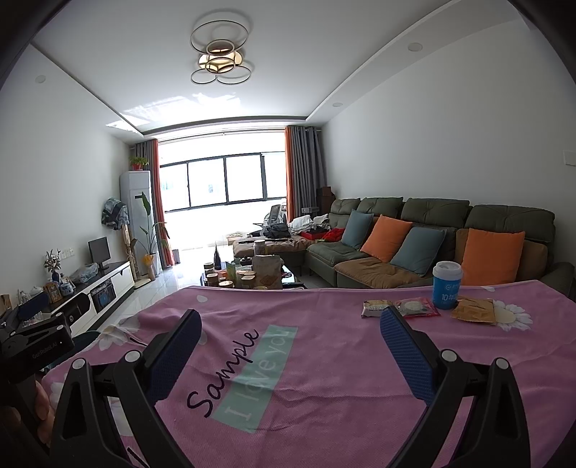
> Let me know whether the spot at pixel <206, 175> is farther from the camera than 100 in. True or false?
true
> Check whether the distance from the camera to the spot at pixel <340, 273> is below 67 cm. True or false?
false
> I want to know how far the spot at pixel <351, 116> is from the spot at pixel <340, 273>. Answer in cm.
~229.8 cm
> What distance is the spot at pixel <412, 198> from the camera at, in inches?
~67.2 in
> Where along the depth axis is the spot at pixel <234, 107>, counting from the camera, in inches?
~103.4 in
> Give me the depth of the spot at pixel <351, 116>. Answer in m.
~2.611 m
